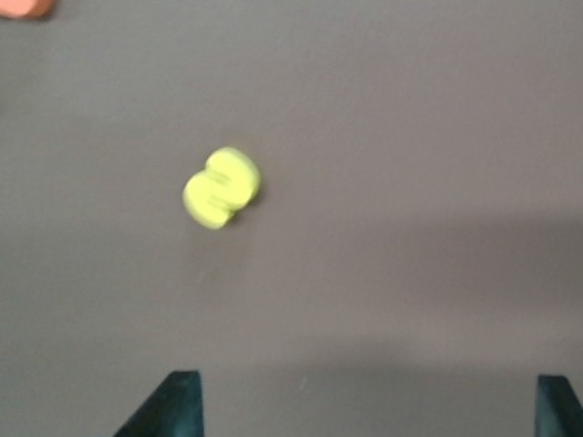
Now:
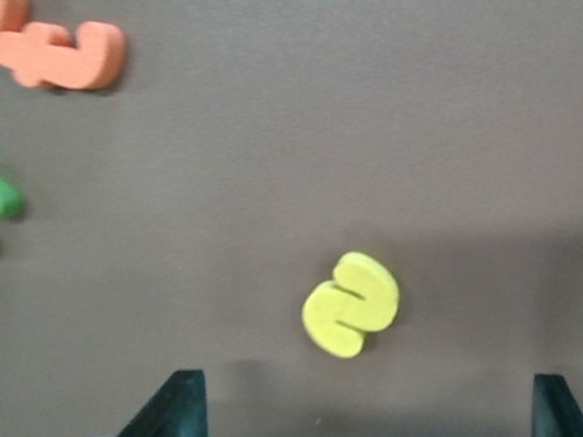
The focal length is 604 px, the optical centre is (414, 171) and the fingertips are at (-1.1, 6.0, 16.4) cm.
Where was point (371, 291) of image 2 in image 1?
[235, 174]
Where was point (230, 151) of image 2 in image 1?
[137, 69]
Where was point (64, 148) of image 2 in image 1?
[9, 62]
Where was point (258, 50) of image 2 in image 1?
out of view
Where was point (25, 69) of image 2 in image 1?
out of view
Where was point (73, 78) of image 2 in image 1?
[15, 8]
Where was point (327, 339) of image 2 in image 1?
[200, 214]
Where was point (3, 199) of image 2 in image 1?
out of view
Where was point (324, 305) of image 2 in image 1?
[199, 188]
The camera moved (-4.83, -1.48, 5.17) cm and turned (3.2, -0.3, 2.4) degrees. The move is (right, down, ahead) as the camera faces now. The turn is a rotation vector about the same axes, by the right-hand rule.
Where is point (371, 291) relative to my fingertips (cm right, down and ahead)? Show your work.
Match in image 1: (235, 174)
Lens distortion: small
With the camera's turn undone = (235, 174) rotated by (-3.2, 0.3, -2.4) degrees = (239, 215)
Disparity in x = 239 − 371 = -132 px
Pixels from centre = 239 − 414 = -175 px
Depth = (focal length × move right − pixels from centre × move ahead) ÷ disparity = (604 × (-4.83) − (-175) × 5.17) ÷ (-132) = (-2917.32 − (-904.75)) ÷ (-132) = -2012.57 ÷ (-132) = 15.2 cm
Right of the camera = (x − centre x) × depth ÷ focal length = (371 − 414) × 15.2 ÷ 604 = -1.1 cm
Down from the camera = (y − centre y) × depth ÷ focal length = (291 − 171) × 15.2 ÷ 604 = 3.0 cm
Offset = (right, down, depth) − fingertips = (-1.1, 3.0, 15.2) − (-1.1, 6.0, 16.4) = (0.0, -3.0, -1.2) cm
Between the fingers? no
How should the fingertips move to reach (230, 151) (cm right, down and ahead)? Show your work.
Match in image 1: (137, 69)
Lens distortion: small
With the camera's turn undone = (137, 69) rotated by (-3.2, 0.3, -2.4) degrees = (140, 115)
Disparity in x = 140 − 230 = -90 px
Pixels from centre = 140 − 414 = -274 px
Depth = (focal length × move right − pixels from centre × move ahead) ÷ disparity = (604 × (-4.83) − (-274) × 5.17) ÷ (-90) = (-2917.32 − (-1416.58)) ÷ (-90) = -1500.74 ÷ (-90) = 16.7 cm
Right of the camera = (x − centre x) × depth ÷ focal length = (230 − 414) × 16.7 ÷ 604 = -5.1 cm
Down from the camera = (y − centre y) × depth ÷ focal length = (151 − 171) × 16.7 ÷ 604 = -0.6 cm
Offset = (right, down, depth) − fingertips = (-5.1, -0.6, 16.7) − (-1.1, 6.0, 16.4) = (-4.0, -6.6, 0.3) cm
Between the fingers? no
